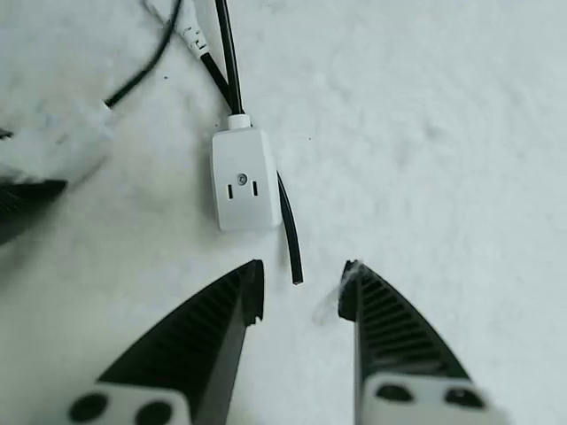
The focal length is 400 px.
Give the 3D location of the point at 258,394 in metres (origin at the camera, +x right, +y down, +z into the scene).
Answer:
(-0.010, 0.096, 0.206)

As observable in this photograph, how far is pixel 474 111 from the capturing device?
0.673 ft

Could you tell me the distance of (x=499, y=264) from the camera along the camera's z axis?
0.203m

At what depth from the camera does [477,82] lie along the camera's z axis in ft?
0.673

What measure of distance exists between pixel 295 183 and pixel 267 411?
0.384 feet

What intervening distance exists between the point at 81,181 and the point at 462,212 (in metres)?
0.196

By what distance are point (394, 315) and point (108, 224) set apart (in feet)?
0.522

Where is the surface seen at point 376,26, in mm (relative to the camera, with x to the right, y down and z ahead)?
(50, -93, 208)

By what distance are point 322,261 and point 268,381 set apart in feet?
0.219

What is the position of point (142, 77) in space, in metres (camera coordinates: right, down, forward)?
(-0.071, -0.067, 0.210)

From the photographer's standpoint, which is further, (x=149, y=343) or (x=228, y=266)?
(x=228, y=266)

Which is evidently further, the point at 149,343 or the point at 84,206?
the point at 84,206

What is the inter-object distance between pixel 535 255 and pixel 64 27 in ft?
0.882

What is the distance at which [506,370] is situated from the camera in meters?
0.202

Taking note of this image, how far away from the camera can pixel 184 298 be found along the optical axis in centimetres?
20.8

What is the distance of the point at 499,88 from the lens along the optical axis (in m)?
0.205

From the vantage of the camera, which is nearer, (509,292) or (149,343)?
(149,343)

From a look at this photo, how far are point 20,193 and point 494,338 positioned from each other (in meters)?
0.238

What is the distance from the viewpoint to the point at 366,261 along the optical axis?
205mm

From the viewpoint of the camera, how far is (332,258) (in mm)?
206

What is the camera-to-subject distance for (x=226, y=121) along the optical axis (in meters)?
0.208
